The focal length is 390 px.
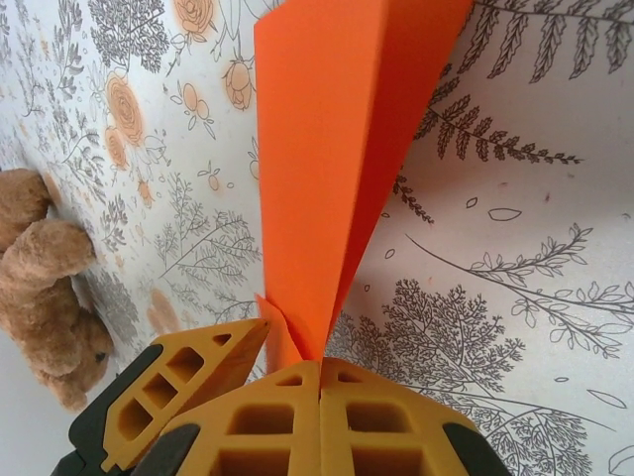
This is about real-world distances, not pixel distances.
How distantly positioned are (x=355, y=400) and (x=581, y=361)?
7.8 centimetres

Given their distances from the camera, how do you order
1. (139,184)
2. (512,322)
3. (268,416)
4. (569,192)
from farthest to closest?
(139,184) > (512,322) > (569,192) > (268,416)

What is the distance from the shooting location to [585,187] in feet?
0.30

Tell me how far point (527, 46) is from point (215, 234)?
0.18 meters

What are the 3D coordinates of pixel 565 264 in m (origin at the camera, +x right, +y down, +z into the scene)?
(0.065, 0.007, 0.102)

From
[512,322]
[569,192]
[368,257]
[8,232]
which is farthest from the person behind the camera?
[8,232]

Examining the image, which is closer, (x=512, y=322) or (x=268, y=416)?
(x=268, y=416)

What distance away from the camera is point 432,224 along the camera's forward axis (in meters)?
0.12

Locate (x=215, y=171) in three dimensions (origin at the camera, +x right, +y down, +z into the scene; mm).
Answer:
(-52, -33, 196)

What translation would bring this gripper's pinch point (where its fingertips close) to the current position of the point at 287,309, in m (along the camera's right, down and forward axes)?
(-0.012, -0.008, 0.048)

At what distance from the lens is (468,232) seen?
0.384 feet

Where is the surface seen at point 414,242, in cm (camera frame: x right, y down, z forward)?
(3.3, 0.2, 13.2)

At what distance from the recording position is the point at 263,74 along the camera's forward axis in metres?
0.13

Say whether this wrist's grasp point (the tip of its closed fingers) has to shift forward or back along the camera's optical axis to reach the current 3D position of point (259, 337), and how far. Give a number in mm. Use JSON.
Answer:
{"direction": "forward", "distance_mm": 56}

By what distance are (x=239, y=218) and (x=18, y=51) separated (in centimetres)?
28.7

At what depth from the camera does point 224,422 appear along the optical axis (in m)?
0.07

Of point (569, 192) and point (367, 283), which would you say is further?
point (367, 283)

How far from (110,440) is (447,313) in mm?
119

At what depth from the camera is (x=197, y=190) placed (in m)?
0.22

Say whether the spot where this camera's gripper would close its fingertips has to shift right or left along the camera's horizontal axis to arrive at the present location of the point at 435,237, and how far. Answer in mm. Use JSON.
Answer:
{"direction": "right", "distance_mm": 37}

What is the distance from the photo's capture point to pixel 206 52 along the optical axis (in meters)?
0.17

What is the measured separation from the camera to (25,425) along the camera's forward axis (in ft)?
1.94

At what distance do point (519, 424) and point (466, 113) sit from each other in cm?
10.6

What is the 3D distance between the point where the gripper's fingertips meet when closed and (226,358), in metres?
0.06

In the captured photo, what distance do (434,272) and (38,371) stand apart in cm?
56.5

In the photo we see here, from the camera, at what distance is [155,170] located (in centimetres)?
24.1

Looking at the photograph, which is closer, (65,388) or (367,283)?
(367,283)
